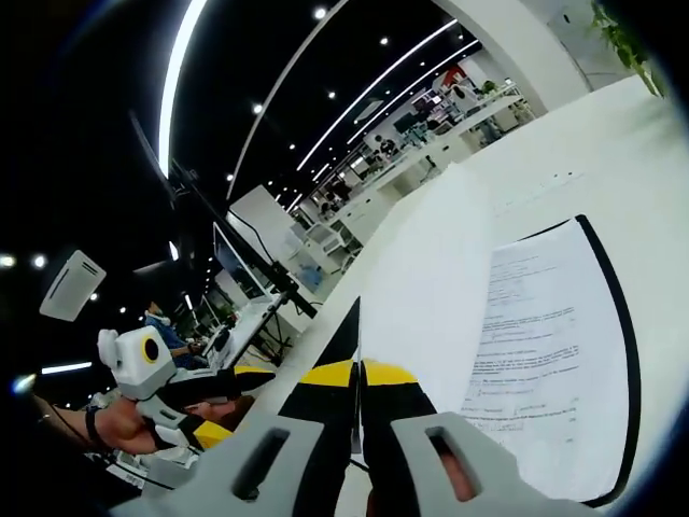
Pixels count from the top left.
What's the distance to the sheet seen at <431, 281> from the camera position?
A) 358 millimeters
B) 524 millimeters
A)
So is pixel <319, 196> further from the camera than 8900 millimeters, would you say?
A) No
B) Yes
A)
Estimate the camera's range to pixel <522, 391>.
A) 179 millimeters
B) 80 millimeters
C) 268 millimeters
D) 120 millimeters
D)
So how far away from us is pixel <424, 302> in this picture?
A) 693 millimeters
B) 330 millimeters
B)
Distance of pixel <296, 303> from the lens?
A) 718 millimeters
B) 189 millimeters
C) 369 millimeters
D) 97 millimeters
A)
